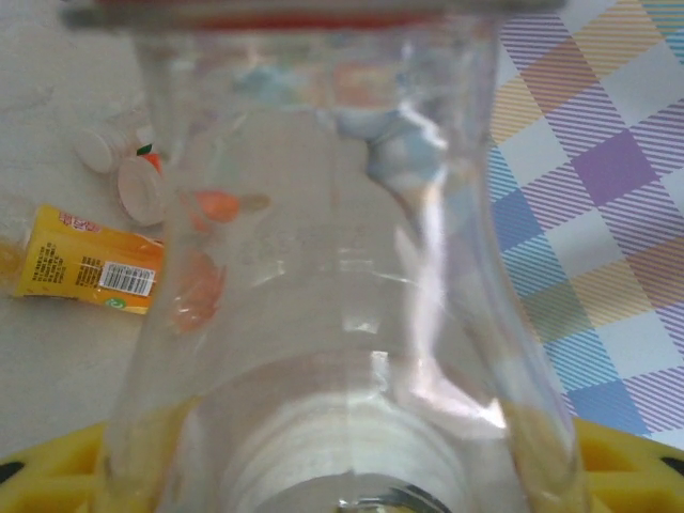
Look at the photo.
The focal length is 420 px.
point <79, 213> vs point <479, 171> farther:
Point <479, 171>.
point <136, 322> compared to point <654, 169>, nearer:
Point <136, 322>.
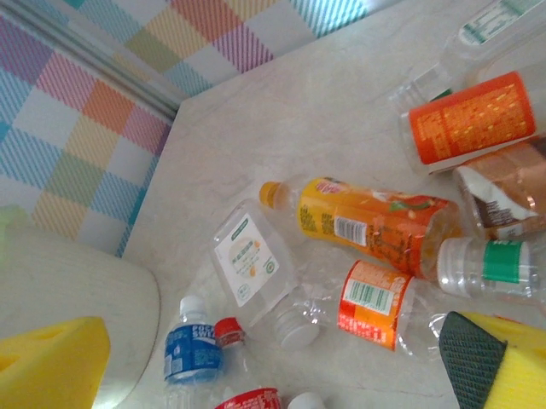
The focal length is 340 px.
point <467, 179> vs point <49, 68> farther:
Point <49, 68>.
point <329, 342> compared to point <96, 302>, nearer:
Point <329, 342>.
